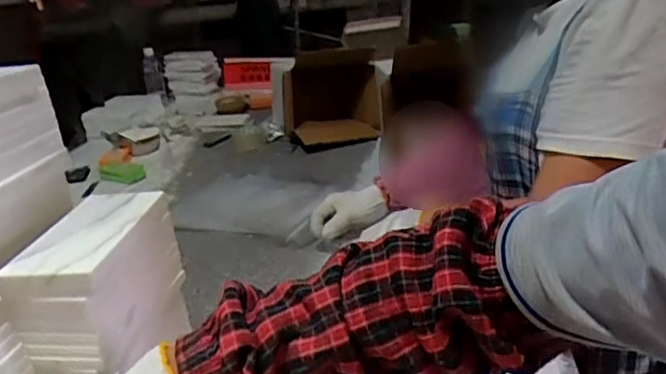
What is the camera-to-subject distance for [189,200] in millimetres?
1256

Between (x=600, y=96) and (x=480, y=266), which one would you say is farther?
(x=600, y=96)

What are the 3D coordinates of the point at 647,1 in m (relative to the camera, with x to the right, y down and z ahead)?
(0.299, -0.176, 0.549)

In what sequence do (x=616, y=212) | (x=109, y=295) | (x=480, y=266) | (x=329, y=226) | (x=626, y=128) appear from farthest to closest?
(x=329, y=226) → (x=626, y=128) → (x=109, y=295) → (x=480, y=266) → (x=616, y=212)

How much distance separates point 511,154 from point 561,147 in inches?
4.53

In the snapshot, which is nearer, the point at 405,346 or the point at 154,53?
the point at 405,346

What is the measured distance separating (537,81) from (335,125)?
3.340ft

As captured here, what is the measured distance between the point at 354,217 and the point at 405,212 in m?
0.188

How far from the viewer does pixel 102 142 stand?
1.653 metres

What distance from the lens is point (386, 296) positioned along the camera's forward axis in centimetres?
36.5

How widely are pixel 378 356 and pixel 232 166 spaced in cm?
115.7

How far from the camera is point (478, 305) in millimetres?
314

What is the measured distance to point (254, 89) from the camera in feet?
7.771

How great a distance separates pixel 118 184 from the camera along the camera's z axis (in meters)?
1.428

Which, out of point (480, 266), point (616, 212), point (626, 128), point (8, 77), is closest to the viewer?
point (616, 212)

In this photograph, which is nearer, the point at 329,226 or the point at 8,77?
the point at 8,77

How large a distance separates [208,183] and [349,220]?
47.3 cm

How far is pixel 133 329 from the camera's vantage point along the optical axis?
0.468 meters

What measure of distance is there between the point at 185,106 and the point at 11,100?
2002mm

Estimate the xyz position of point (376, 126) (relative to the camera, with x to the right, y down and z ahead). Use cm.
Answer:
(12.4, -17.3, 165.3)

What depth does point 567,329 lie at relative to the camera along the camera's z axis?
0.997 ft

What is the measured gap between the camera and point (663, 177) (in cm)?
25.0

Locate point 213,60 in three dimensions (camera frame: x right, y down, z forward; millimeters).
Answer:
(-513, -541, 2471)
